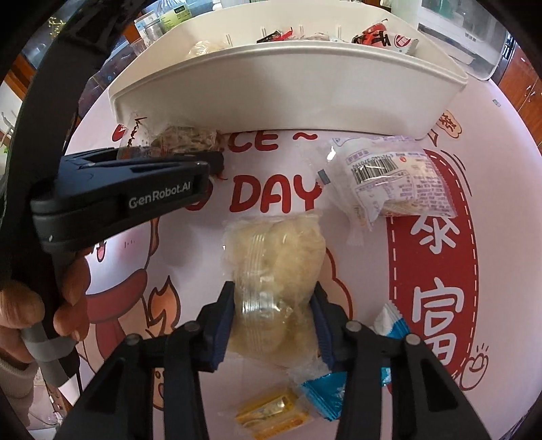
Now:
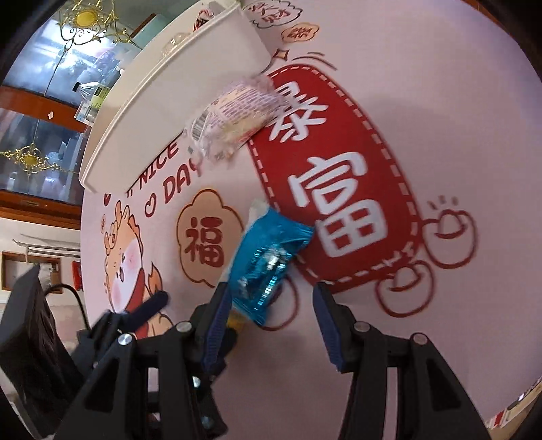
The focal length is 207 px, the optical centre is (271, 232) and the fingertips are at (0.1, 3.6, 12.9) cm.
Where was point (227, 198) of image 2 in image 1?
[343, 271]
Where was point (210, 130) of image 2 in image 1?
[398, 196]
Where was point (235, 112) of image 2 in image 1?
[423, 196]
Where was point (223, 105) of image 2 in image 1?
[417, 176]
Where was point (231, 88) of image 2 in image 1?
[415, 152]
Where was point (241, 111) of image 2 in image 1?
[426, 198]
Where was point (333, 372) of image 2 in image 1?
out of view
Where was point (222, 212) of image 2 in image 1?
[332, 285]
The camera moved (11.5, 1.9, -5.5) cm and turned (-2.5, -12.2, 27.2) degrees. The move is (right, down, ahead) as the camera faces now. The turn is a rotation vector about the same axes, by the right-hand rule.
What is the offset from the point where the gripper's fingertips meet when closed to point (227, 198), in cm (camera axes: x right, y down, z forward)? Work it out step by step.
In image 1: (343, 271)
Lens distortion: small
Without the rotation = (343, 271) rotated by (2.5, 12.2, -27.2) degrees = (405, 214)
Shift in x = 405 − 227 = 178 px
Pixels from centre = 405 − 271 = 134 px
Depth = (focal length × move right − pixels from centre × move ahead) / shift = (207 × 11.5 − 134 × (-5.5)) / 178 = (2380.5 − (-737)) / 178 = 3117.5 / 178 = 17.5 cm
Right of the camera = (x − centre x) × depth / focal length = (227 − 271) × 17.5 / 207 = -3.7 cm
Down from the camera = (y − centre y) × depth / focal length = (198 − 232) × 17.5 / 207 = -2.9 cm
Offset = (right, down, depth) − fingertips = (-3.7, -2.9, 17.5) − (0.1, 3.6, 12.9) = (-3.8, -6.5, 4.6) cm
Between the fingers? no
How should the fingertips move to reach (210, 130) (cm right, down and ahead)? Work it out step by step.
In image 1: (398, 196)
Lens distortion: too large to triangulate
Depth ≈ 13.6 cm
Right of the camera ≈ -4.6 cm
Down from the camera ≈ -7.6 cm
Offset = (right, down, depth) − fingertips = (-4.6, -7.6, 13.6) − (0.1, 3.6, 12.9) = (-4.7, -11.2, 0.7) cm
Between the fingers? no
